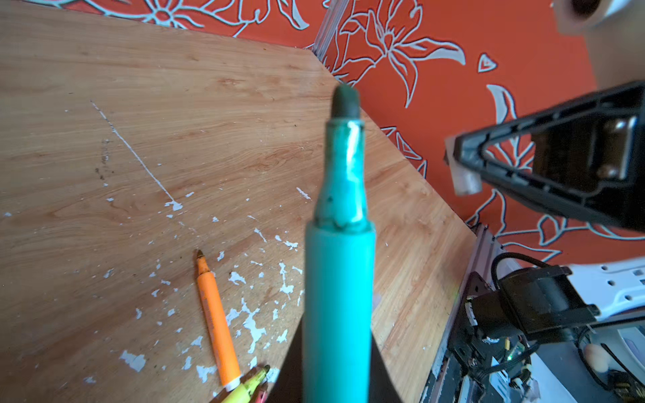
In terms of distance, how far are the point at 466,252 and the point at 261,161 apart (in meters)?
0.476

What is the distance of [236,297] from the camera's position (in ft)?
0.796

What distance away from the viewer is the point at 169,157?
293 millimetres

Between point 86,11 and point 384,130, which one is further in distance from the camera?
point 384,130

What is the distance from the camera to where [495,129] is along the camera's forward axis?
0.130m

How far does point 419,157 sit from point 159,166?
64.6cm

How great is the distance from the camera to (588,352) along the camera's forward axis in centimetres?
49.8

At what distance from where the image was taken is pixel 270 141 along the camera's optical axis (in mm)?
401

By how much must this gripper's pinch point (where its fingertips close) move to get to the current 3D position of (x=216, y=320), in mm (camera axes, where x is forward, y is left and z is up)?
(118, 104, -60)

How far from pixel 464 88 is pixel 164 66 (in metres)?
0.650

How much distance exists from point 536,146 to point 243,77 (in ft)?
1.603

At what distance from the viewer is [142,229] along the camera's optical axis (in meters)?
0.235

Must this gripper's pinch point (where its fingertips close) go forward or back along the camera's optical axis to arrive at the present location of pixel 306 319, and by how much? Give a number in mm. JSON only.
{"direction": "back", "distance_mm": 48}

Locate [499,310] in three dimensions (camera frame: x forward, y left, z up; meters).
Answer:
(0.350, -0.265, -0.169)

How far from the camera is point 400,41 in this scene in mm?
632

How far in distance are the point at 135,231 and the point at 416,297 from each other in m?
0.383

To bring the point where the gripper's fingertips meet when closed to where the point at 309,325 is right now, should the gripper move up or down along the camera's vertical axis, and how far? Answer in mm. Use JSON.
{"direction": "up", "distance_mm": 26}

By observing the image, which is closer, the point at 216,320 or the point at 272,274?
the point at 216,320

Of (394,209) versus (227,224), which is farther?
(394,209)

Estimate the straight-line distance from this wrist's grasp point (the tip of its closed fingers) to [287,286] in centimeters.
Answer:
19.5

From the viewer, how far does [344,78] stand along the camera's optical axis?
2.530ft

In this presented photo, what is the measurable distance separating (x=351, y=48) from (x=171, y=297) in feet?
2.514

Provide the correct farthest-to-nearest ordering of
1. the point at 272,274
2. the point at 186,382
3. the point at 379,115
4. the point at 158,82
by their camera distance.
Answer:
the point at 379,115 > the point at 158,82 > the point at 272,274 > the point at 186,382

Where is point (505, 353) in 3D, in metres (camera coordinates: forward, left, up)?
(0.382, -0.299, -0.253)

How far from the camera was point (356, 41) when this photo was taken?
708 mm

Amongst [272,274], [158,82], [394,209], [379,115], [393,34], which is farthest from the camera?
[379,115]

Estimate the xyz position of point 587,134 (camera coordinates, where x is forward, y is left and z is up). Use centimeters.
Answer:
(12.2, -14.0, 3.0)
